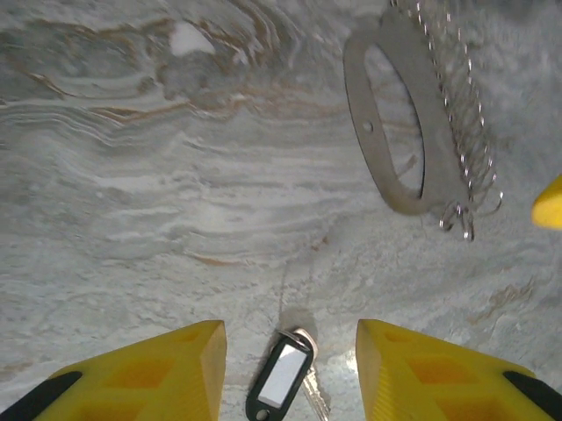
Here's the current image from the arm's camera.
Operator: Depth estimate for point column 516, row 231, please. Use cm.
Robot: 25.9 centimetres
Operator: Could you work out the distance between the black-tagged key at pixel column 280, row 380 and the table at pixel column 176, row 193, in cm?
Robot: 10.8 centimetres
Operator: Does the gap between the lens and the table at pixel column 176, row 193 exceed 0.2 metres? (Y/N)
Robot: N
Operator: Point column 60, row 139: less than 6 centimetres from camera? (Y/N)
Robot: N
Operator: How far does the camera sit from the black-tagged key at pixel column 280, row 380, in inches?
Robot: 6.9 inches
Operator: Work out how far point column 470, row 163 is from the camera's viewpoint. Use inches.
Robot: 9.7 inches
